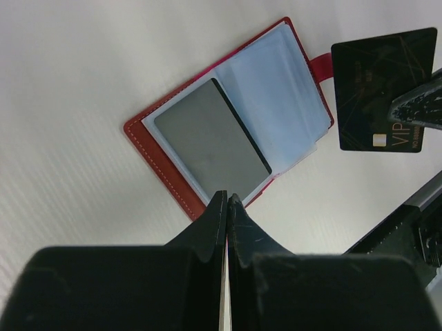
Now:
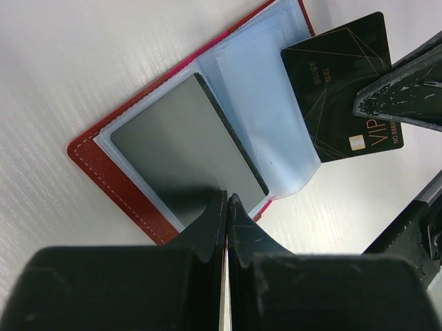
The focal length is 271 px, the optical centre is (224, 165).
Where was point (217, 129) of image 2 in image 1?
[230, 120]
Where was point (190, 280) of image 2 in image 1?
on the gripper
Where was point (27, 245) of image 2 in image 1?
[93, 196]
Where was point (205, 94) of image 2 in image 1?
[221, 94]
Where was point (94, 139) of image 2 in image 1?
[142, 121]
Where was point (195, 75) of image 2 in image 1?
[212, 80]
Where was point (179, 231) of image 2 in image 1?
[200, 197]
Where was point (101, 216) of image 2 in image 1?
[144, 180]
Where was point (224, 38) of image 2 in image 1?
[235, 54]
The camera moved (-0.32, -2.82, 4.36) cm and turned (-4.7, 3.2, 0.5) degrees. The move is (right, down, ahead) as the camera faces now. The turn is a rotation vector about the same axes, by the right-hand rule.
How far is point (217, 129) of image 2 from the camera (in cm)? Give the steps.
Match in image 1: (230, 120)
Lens distortion: small
Without the rotation = (230, 120) rotated by (4.7, -3.2, -0.5) degrees = (214, 97)
Parallax in y = 97 − 129 = -32 px
Pixels from centre = 97 − 165 = -68 px
Depth = (focal length × move down − pixels from centre × move ahead) ÷ parallax = (271 × (-2.82) − (-68) × 4.36) ÷ (-32) = (-764.22 − (-296.48)) ÷ (-32) = -467.74 ÷ (-32) = 14.6 cm
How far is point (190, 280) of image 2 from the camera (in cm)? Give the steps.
Match in image 1: it moves with the camera, so can't triangulate
Estimated depth ≈ 3.5 cm
